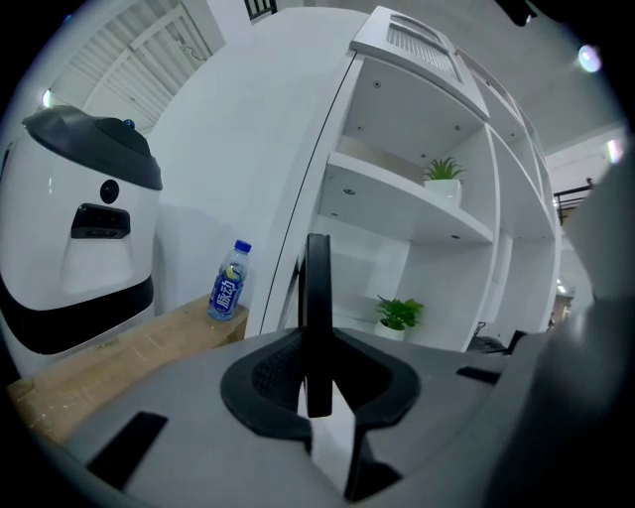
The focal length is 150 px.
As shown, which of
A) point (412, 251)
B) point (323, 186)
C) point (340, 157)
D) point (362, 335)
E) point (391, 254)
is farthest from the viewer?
point (391, 254)

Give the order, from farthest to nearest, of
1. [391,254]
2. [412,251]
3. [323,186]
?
1. [391,254]
2. [412,251]
3. [323,186]

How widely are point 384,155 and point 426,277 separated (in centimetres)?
35.7

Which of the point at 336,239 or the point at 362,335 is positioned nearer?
the point at 362,335

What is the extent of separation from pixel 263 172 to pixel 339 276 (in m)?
0.435

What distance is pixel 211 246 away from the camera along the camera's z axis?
0.472 m

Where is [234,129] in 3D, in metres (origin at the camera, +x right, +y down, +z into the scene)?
(-0.333, -0.508, 0.460)

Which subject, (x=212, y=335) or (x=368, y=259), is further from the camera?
(x=368, y=259)

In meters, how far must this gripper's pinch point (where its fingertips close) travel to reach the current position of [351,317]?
0.288

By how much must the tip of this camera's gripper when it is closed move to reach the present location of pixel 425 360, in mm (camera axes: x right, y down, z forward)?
(36, -10, -65)

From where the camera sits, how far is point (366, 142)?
0.349m

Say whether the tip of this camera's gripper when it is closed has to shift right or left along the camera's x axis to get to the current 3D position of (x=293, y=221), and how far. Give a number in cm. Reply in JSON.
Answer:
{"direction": "left", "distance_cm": 2.9}

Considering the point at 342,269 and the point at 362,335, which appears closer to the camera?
the point at 362,335

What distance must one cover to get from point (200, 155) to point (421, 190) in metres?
0.761

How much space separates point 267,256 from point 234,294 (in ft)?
0.954

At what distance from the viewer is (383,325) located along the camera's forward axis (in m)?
0.260

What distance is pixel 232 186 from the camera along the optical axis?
46.4cm

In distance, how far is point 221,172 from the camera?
0.463 m

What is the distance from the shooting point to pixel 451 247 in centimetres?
22.2

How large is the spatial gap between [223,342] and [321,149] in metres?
0.413

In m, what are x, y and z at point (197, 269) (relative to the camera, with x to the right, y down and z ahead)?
(-0.445, 0.058, 0.475)

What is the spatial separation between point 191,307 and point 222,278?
0.467ft

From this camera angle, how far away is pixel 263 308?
0.445 ft

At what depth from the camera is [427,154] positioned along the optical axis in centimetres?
30.0

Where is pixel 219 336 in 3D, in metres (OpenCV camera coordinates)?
(-0.225, 0.194, 0.287)

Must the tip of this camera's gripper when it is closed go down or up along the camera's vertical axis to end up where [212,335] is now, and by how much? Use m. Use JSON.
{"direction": "down", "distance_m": 0.135}

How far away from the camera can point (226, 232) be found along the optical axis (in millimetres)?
468
